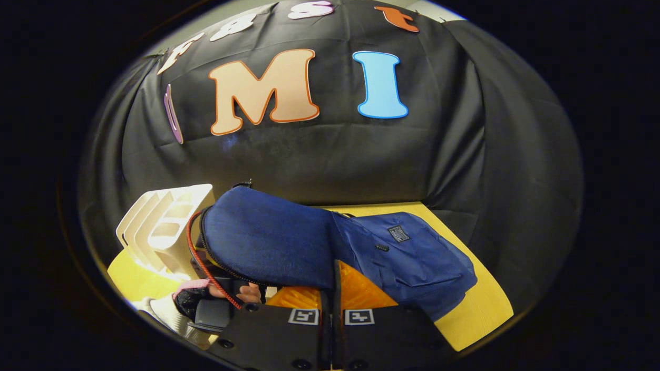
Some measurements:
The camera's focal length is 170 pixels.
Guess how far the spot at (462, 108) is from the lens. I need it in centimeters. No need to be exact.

46 centimeters

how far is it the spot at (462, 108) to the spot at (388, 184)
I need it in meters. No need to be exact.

0.50 meters

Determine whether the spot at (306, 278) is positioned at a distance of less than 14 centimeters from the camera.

yes

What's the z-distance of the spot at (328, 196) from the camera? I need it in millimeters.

600 millimeters

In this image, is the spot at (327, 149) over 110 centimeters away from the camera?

no

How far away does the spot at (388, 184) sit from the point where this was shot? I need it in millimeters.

587 millimeters

